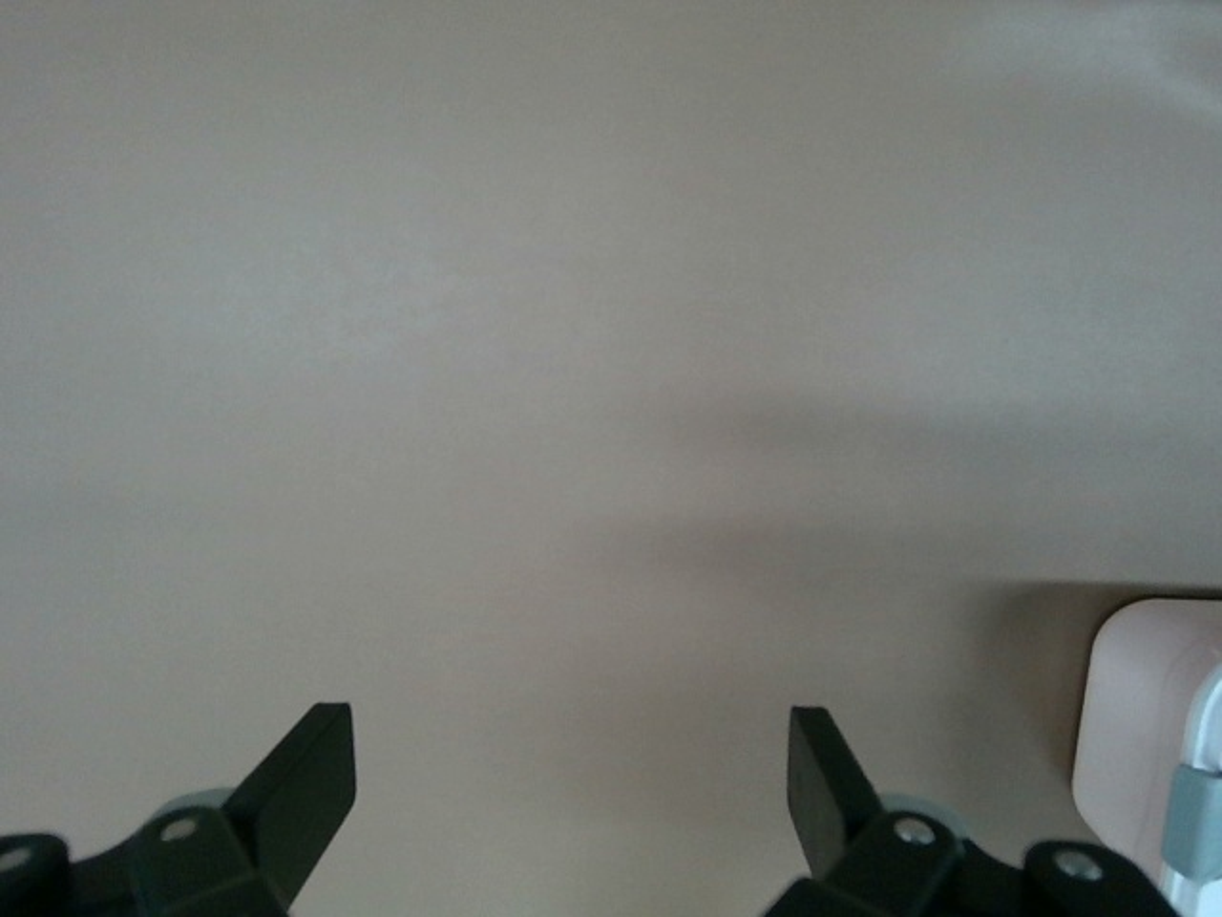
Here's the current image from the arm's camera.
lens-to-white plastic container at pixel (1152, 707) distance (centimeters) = 47.7
